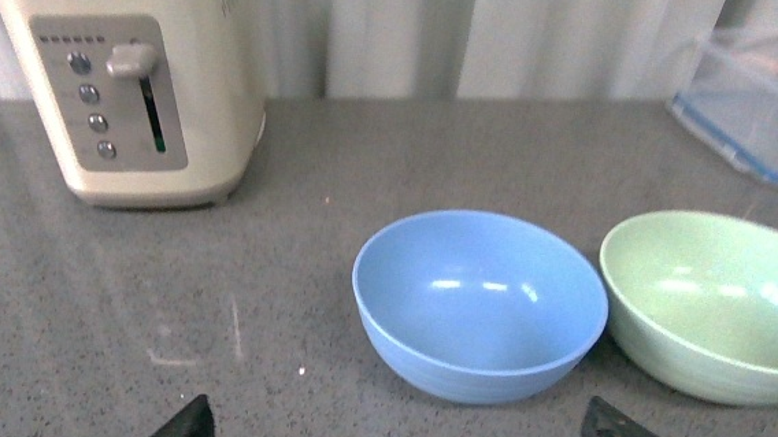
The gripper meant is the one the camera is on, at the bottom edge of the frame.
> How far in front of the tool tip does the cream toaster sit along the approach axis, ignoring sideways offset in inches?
Approximately 12.4in.
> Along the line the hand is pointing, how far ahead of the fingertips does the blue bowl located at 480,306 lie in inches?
The blue bowl located at 480,306 is 8.4in ahead.
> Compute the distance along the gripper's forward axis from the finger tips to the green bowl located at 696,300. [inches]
That'd be 8.5in.
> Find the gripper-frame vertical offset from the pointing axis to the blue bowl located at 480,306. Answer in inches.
Move 4.0in down.
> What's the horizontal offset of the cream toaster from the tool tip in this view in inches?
Close to 6.0in left.
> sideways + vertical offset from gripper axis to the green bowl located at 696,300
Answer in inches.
Shift 8.5in right and 3.9in down.
